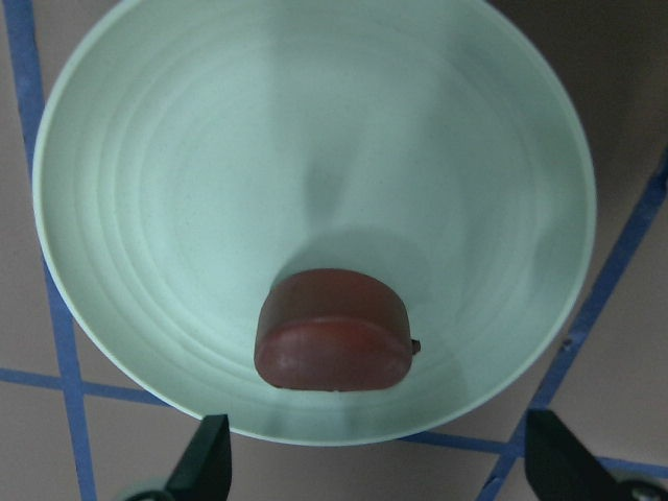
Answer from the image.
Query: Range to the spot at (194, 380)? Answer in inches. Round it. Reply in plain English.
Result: From where the picture was taken, the spot at (194, 380) is about 9 in away.
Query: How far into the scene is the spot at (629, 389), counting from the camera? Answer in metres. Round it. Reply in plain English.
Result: Seen from the camera, the spot at (629, 389) lies at a depth of 0.24 m.
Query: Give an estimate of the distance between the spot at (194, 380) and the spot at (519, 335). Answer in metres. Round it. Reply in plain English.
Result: The real-world distance between the spot at (194, 380) and the spot at (519, 335) is approximately 0.14 m.
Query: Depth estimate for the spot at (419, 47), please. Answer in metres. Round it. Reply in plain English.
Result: The depth of the spot at (419, 47) is 0.15 m.
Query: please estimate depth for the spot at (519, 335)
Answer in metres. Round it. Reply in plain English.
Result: The distance from the camera to the spot at (519, 335) is 0.20 m.
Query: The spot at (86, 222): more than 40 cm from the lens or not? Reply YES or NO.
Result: NO
